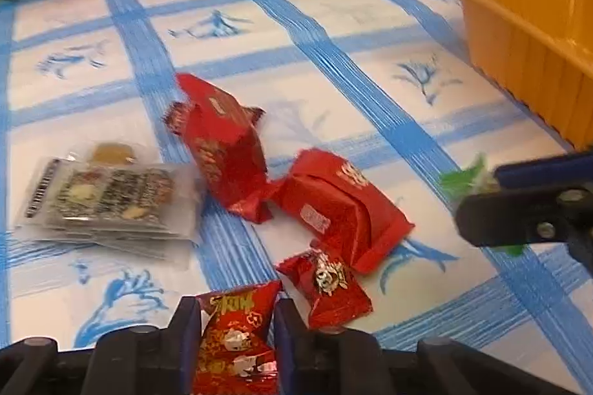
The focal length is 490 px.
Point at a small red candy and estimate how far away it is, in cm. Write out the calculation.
Location: (357, 224)
Opposite edges: (315, 234), (367, 179)
Apparent size = √((367 − 315)² + (234 − 179)²) = 76 px
Real size ≈ 3.3 cm
Distance = focal length × real size / apparent size = 490 × 3.3 / 76 = 21.3 cm
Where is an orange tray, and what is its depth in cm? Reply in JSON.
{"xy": [566, 23], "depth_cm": 36.0}
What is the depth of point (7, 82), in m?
0.320
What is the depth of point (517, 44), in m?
0.262
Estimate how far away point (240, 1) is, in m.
0.397
